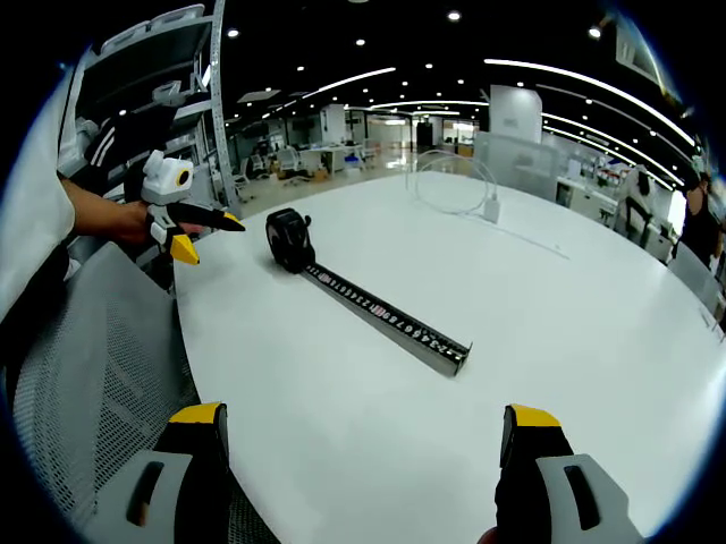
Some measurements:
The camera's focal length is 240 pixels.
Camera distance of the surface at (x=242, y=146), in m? 4.277 meters
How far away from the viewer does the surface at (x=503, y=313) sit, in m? 0.247 meters
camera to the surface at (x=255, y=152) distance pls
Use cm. 444.4 centimeters
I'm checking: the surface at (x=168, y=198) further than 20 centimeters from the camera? yes
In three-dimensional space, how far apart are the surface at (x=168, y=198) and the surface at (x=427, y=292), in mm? 388 millimeters
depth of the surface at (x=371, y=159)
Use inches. 186.5 inches
